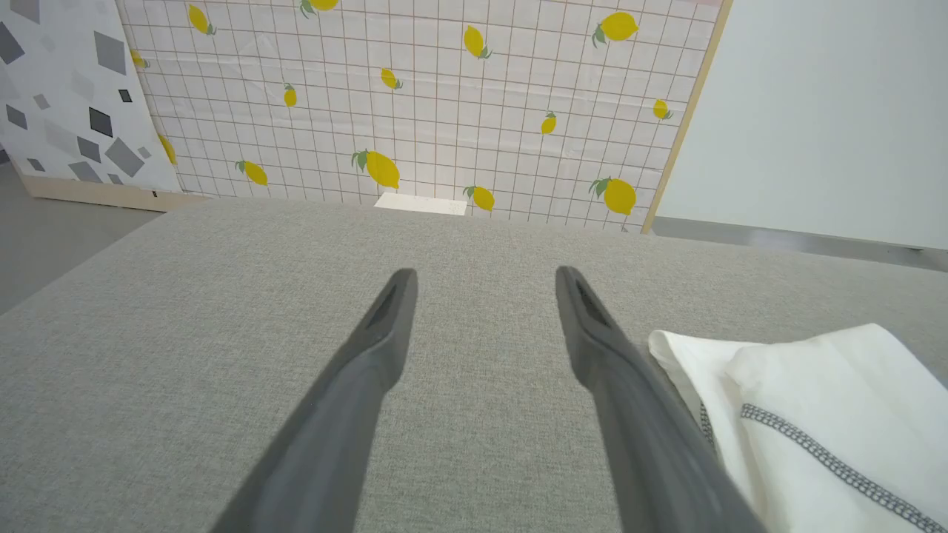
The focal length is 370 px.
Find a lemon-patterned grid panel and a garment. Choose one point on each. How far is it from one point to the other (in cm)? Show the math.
Lemon-patterned grid panel: pixel (444, 104), depth ≈ 82.3 cm
Garment: pixel (815, 421), depth ≈ 20.7 cm
Gap across the image ≈ 51.6 cm
Depth gap = 82.3 - 20.7 = 61.6 cm
Straight-line distance = √(gap across the image² + depth gap²) = √(51.6² + 61.6²) = 80.4 cm
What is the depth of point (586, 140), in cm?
84.0
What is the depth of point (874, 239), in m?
1.102
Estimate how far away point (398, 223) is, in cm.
39.8
